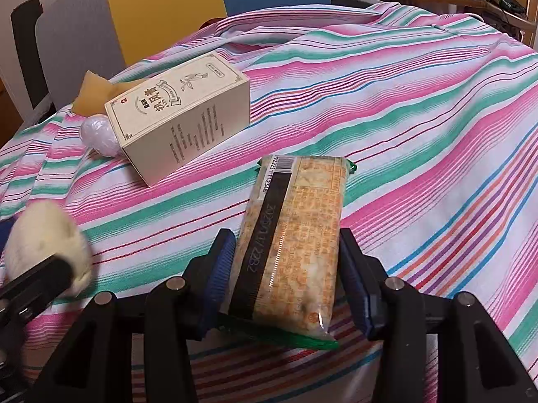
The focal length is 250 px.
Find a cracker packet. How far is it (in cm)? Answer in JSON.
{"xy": [282, 284], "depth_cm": 9.2}
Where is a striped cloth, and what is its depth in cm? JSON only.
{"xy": [484, 185], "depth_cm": 12.6}
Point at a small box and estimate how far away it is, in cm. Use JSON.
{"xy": [192, 106], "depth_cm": 14.5}
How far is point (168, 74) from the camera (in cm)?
16.9
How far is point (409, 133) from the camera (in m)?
0.174
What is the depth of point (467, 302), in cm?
5.9
